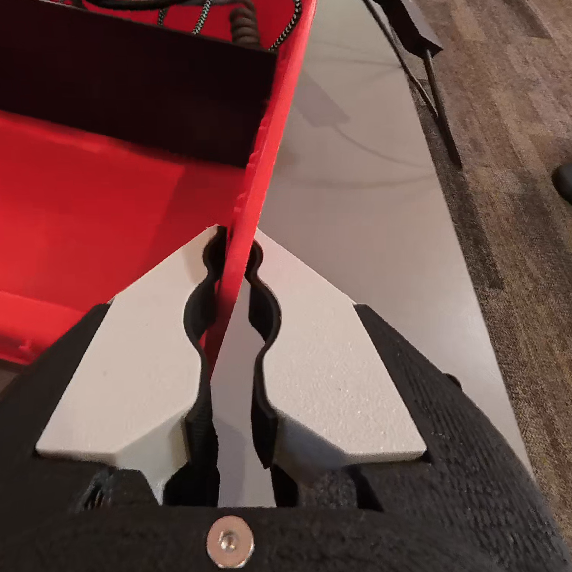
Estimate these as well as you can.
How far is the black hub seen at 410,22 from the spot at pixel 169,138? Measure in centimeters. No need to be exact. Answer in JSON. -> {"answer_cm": 16}
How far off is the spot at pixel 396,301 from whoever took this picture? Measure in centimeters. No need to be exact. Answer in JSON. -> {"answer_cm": 23}
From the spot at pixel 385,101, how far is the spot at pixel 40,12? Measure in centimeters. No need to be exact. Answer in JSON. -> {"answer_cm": 25}
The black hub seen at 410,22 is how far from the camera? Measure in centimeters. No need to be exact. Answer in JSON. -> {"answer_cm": 25}
